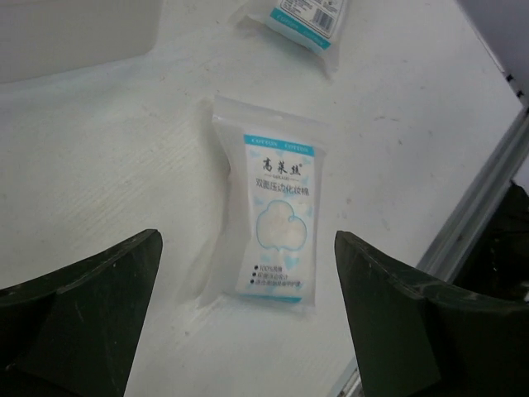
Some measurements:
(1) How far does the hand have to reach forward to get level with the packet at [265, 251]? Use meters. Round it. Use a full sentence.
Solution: Along the gripper's pointing direction, the packet at [265, 251] lies ahead of the fingertips by 0.04 meters.
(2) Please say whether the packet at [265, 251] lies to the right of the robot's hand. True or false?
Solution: True.
